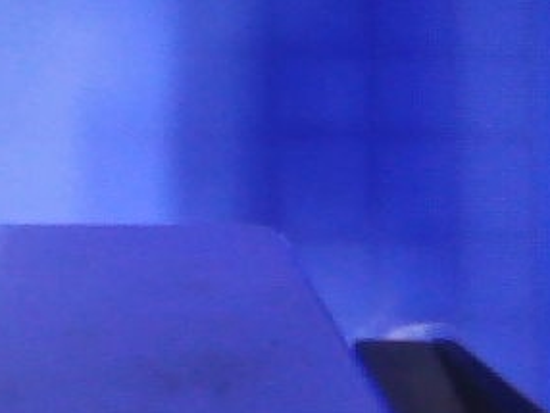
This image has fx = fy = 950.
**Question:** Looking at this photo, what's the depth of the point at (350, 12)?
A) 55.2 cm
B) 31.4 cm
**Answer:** B

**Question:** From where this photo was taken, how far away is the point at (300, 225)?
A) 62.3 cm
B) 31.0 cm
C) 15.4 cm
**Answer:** B

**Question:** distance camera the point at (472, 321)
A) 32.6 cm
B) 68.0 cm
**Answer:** A

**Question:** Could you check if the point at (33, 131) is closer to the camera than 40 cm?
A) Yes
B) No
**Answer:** A

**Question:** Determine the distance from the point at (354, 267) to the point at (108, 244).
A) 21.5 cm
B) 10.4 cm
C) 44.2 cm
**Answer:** A

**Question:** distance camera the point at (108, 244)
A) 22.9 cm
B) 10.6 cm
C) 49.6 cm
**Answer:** B

